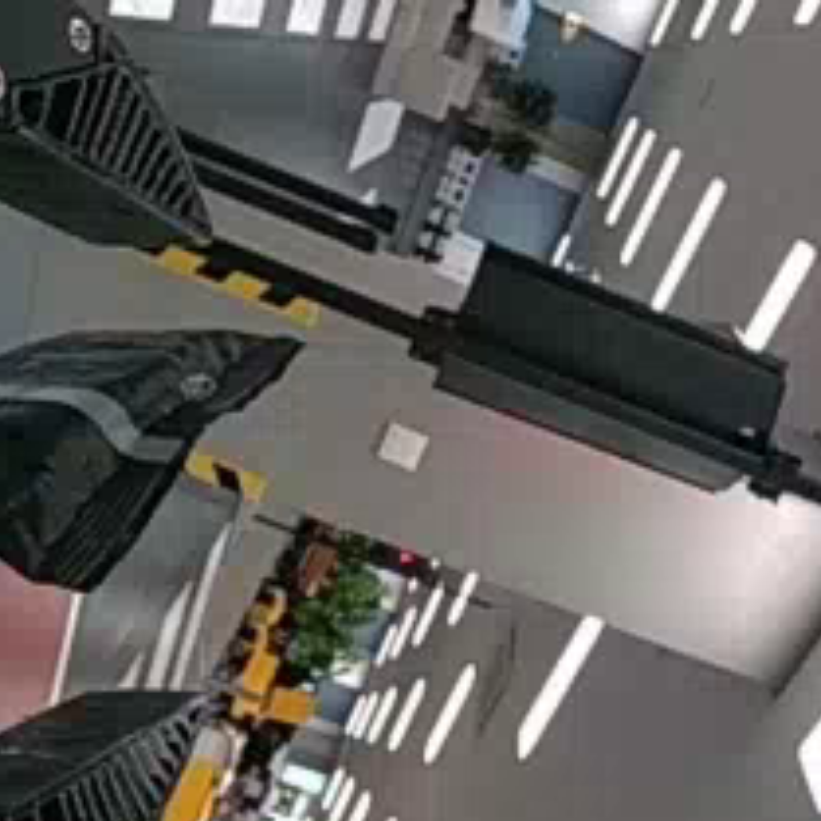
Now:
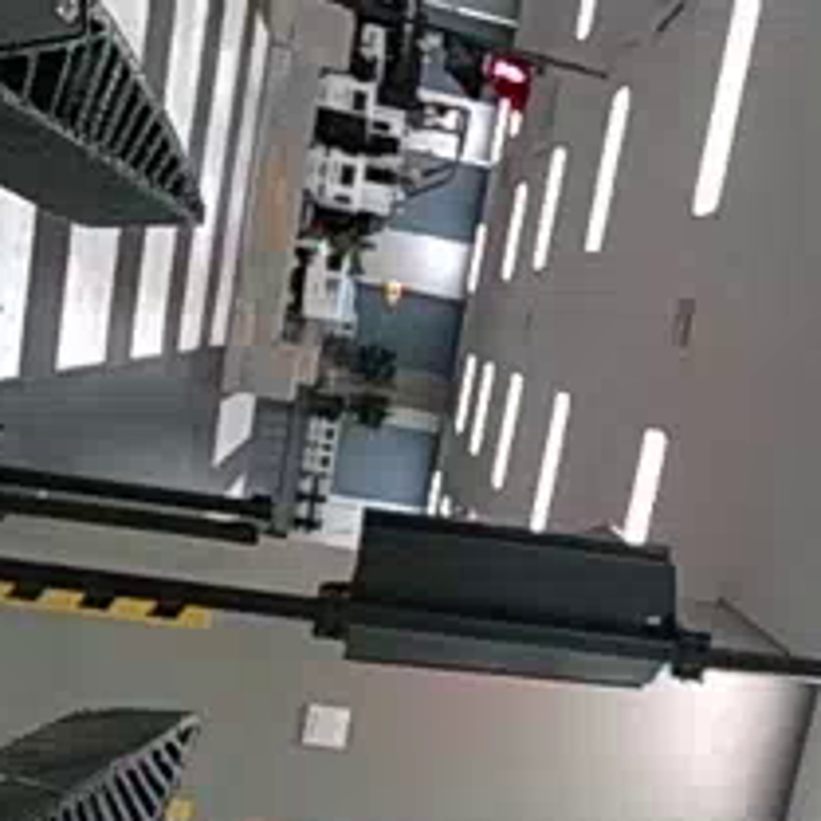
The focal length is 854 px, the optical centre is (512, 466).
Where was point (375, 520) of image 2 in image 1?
[494, 256]
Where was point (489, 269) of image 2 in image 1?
[680, 22]
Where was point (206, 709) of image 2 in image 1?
[295, 394]
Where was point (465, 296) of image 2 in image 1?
[645, 49]
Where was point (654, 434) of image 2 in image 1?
[804, 246]
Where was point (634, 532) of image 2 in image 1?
[753, 340]
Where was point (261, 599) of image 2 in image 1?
[366, 306]
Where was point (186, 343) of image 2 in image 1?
[345, 30]
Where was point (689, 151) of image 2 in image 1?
out of view
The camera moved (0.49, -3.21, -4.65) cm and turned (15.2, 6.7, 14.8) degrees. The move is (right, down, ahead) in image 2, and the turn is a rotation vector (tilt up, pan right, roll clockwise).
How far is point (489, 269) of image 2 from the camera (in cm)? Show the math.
Same point in image 1: (680, 22)
Lens distortion: small
With the camera's turn undone = (680, 22) rotated by (-15.2, -6.7, -14.8) degrees = (489, 269)
Shift in x = 489 - 489 = 0 px, too small to triangulate
Depth by eye ≈ 1033.5 cm
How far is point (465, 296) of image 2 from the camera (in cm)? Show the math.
Same point in image 1: (645, 49)
Lens distortion: small
With the camera's turn undone = (645, 49) rotated by (-15.2, -6.7, -14.8) degrees = (465, 296)
Shift in x = 465 - 465 = 0 px, too small to triangulate
Depth by eye ≈ 1054.5 cm
